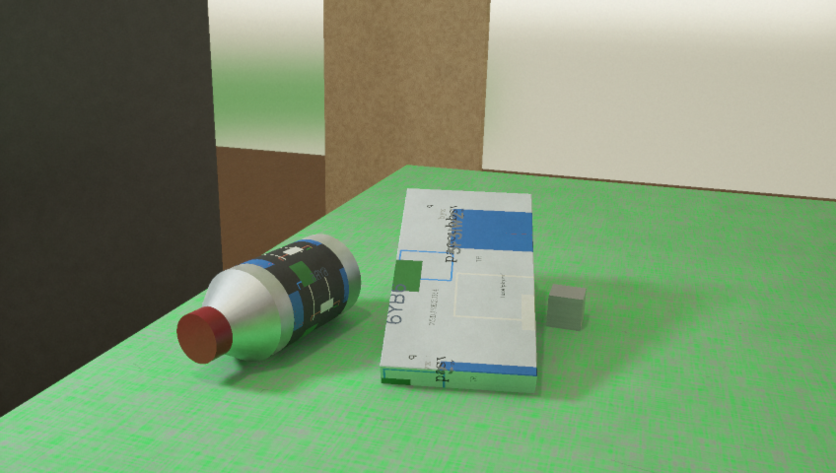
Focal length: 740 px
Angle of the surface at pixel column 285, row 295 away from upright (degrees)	32
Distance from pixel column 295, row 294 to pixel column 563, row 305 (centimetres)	18.4
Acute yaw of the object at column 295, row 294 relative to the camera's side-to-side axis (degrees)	61
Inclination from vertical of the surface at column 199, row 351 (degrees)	0
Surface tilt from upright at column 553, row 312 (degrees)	0
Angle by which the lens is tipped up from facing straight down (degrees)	73
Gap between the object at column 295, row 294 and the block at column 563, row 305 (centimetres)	12.9
